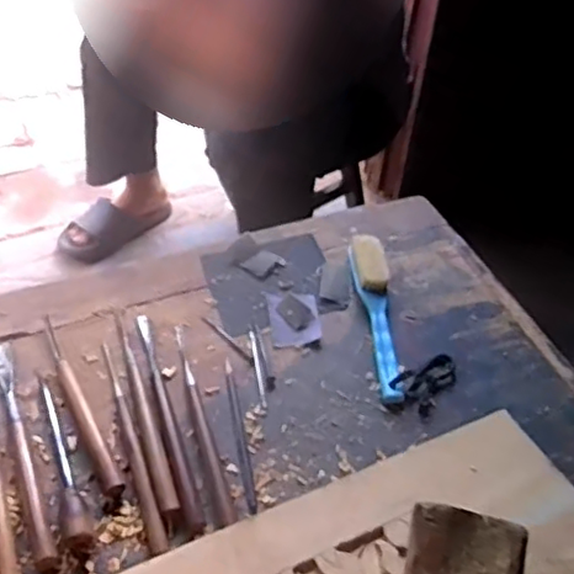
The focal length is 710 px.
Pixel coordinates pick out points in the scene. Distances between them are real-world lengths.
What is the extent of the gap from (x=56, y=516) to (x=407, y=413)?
34.3 centimetres

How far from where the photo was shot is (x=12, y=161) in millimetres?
1807

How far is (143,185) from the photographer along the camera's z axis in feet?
5.217

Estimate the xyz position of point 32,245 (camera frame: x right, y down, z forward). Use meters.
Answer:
(-0.556, -0.087, 1.569)

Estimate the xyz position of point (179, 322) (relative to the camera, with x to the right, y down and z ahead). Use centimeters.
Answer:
(-11.8, 4.0, 78.3)

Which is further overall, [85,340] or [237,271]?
[237,271]

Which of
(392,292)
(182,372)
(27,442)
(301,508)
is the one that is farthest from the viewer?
(392,292)

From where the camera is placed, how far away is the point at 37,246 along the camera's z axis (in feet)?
5.134

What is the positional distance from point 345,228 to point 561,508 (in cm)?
42.6

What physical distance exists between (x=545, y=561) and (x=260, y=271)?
42.9 centimetres

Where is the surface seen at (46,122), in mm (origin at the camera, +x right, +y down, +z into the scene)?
(-635, -430, 1906)

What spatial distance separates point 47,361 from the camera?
2.398ft

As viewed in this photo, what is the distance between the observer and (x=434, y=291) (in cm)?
83.4

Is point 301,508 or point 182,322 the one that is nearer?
point 301,508

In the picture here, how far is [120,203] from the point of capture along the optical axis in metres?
1.570

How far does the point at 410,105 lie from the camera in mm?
1501

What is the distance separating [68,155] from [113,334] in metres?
1.156

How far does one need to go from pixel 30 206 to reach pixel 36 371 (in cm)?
105.6

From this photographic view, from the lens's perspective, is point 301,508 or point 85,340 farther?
point 85,340

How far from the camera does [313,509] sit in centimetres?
59.8

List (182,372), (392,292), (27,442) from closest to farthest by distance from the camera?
1. (27,442)
2. (182,372)
3. (392,292)

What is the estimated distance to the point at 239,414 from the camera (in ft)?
2.306

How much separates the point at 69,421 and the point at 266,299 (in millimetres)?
251
